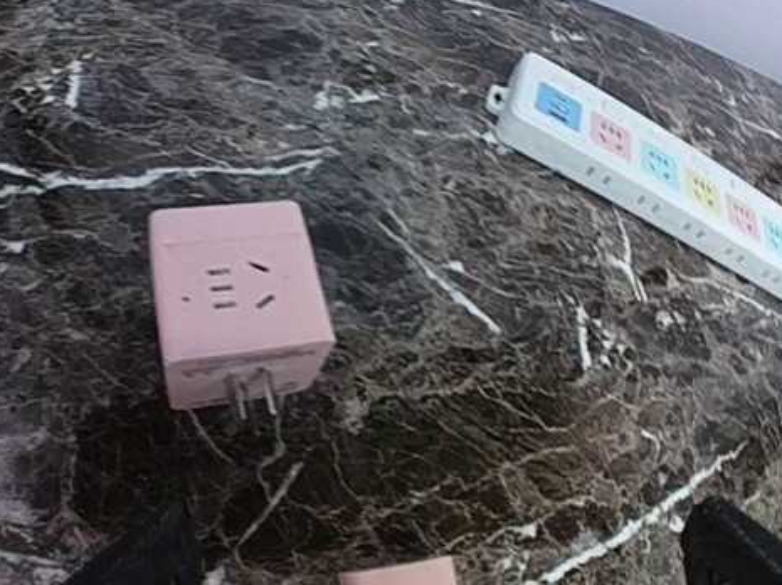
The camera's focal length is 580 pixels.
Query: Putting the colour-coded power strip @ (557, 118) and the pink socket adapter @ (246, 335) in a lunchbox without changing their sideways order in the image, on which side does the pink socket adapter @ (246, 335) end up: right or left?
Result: left
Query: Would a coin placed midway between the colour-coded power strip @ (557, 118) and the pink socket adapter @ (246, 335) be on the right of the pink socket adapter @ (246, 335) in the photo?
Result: yes
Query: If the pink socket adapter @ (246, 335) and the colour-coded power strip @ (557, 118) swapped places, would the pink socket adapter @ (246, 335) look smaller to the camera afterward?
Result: yes
